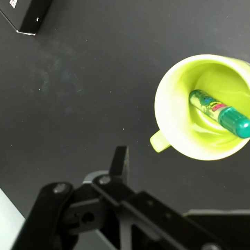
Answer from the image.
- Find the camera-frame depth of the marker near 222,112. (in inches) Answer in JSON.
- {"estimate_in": 7.8}
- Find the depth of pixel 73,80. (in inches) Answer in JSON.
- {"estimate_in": 16.2}
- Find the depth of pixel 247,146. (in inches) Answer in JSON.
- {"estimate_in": 11.0}
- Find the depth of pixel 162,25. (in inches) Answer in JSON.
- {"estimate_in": 12.2}
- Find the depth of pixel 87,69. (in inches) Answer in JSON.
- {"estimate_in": 15.4}
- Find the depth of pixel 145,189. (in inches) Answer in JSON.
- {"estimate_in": 14.9}
